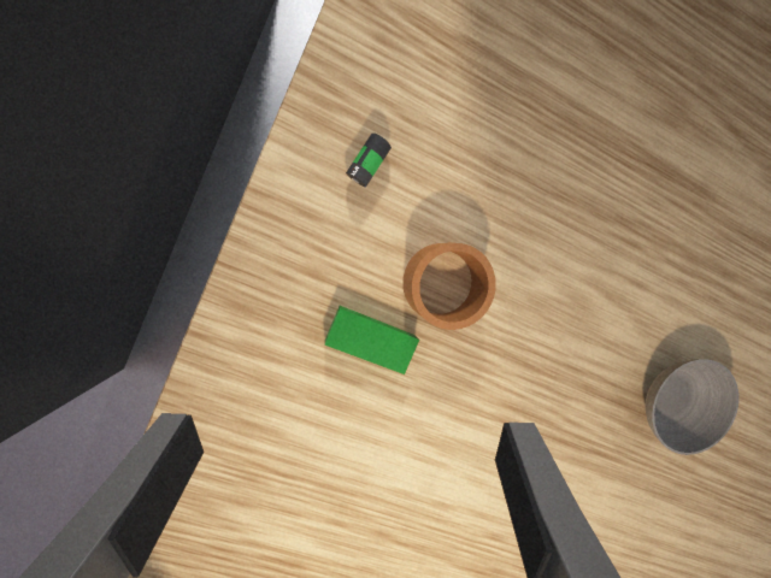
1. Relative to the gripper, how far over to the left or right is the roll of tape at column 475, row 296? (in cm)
Around 10.8 centimeters to the right.
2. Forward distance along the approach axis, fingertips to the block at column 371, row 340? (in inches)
That'd be 10.2 inches.
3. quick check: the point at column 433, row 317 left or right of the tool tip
Should be right.
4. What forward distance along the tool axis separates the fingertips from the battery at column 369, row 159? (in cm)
32.6 centimeters ahead.
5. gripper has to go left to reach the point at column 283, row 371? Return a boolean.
true
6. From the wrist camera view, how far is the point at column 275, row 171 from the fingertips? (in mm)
350 millimeters from the fingertips.
